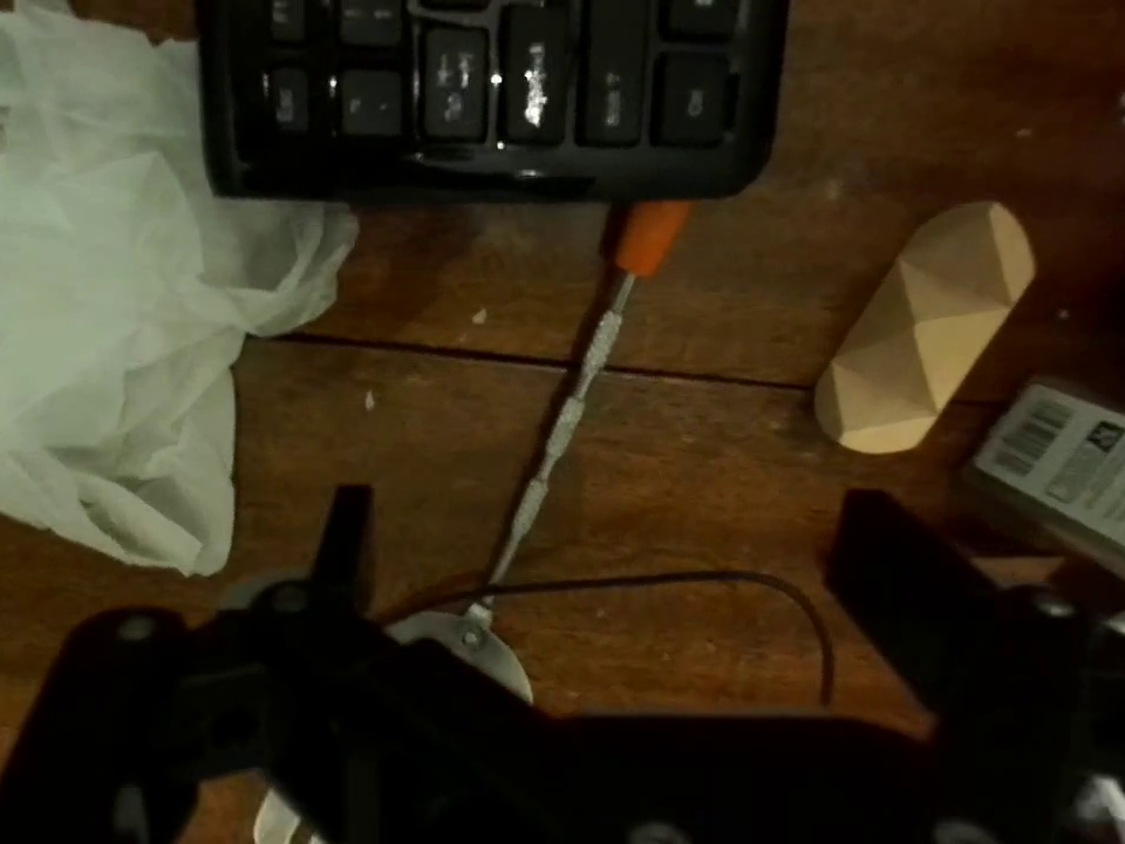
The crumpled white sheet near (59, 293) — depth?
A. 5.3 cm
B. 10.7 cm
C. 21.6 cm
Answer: C
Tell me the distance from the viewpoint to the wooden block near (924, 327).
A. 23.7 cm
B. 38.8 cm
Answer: A
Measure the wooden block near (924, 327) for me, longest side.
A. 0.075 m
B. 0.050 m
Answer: A
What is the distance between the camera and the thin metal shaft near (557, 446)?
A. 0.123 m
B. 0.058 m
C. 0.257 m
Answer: C
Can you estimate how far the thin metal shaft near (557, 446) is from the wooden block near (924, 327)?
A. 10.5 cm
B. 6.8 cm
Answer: A
